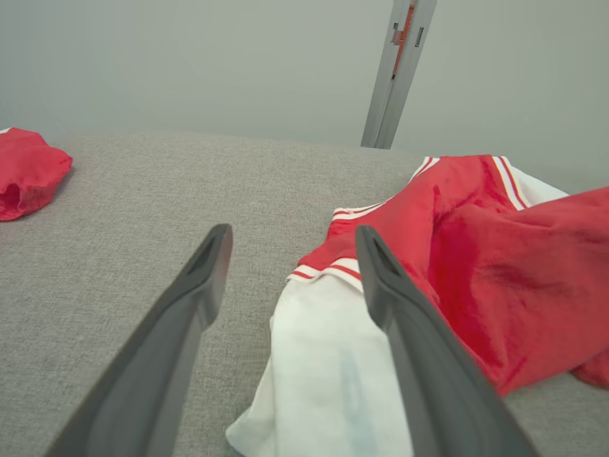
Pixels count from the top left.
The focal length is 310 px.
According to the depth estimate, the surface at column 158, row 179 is 30.2 centimetres from the camera.
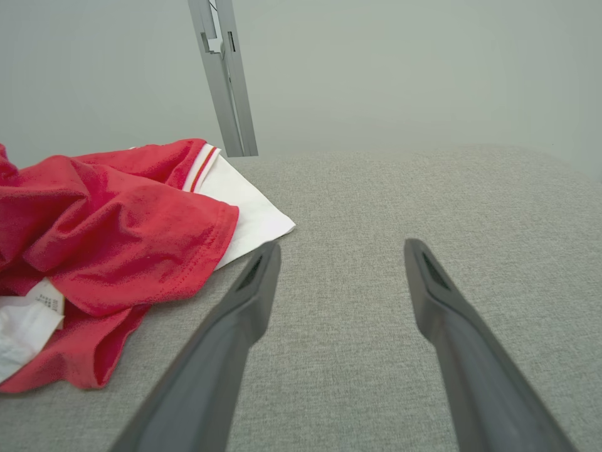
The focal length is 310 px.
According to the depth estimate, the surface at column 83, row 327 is 19.4 centimetres from the camera.
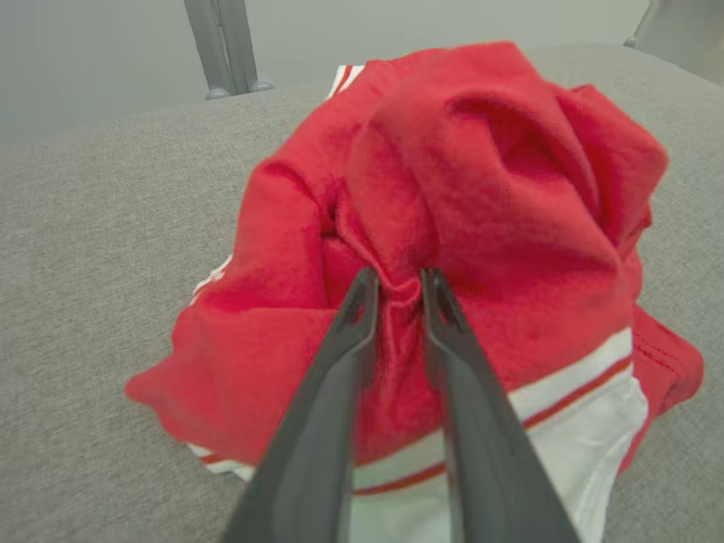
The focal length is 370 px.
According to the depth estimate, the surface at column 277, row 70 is 57.9 centimetres from the camera.
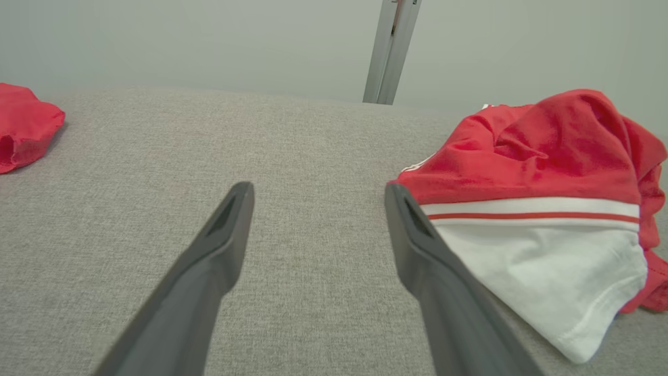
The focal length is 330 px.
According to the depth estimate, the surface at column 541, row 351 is 20.5 centimetres from the camera.
